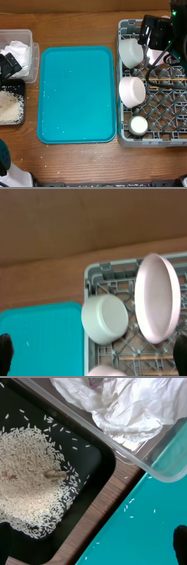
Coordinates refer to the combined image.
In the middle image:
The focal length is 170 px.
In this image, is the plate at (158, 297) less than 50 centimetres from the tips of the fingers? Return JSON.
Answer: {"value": true}
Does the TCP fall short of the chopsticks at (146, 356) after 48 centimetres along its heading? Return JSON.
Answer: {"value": false}
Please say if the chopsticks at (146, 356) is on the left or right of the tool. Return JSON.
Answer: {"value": "right"}
